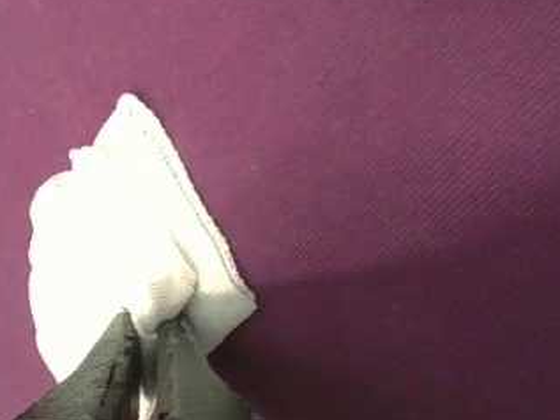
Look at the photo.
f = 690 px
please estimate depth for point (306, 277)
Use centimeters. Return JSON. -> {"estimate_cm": 11.4}
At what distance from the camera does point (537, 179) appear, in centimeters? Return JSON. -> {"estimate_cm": 8.1}
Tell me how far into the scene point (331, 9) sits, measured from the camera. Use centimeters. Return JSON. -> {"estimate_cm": 9.3}
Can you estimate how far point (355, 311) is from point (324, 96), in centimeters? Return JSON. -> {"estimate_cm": 3.4}
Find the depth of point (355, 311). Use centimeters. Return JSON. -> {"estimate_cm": 10.9}
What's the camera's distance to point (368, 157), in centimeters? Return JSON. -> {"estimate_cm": 9.7}
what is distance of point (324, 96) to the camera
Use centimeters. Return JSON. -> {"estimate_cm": 9.8}
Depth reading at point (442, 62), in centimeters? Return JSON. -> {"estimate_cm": 8.5}
